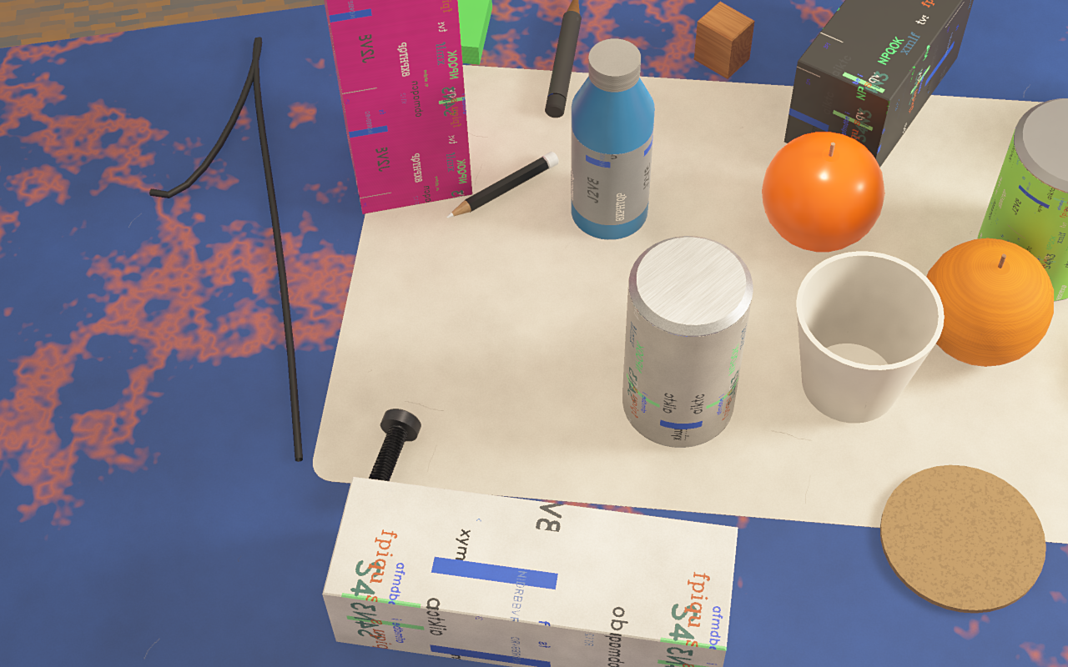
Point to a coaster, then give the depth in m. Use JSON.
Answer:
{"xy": [963, 539], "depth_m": 0.872}

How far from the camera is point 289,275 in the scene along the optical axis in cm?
99.0

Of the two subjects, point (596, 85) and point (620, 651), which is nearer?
point (620, 651)

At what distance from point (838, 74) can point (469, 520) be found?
0.37 meters

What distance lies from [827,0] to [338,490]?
0.51 m

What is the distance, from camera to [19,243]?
1009 millimetres

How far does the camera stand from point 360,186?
3.259ft

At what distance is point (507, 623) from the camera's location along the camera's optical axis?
79.2 centimetres

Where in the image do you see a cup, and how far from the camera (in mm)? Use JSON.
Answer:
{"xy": [863, 329], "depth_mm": 938}

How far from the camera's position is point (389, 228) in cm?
101.0

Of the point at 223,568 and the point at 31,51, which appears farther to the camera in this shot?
the point at 31,51

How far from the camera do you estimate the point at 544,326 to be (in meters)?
0.96

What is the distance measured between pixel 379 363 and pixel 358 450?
0.06 m

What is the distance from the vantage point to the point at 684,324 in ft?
2.67

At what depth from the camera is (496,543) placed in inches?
32.00

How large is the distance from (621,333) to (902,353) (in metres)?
0.17

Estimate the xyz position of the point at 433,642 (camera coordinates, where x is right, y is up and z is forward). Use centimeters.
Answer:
(-5.3, -16.3, 82.7)

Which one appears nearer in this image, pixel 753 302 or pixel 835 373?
pixel 835 373

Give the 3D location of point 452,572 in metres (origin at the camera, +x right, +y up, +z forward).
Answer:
(-0.042, -0.122, 0.804)
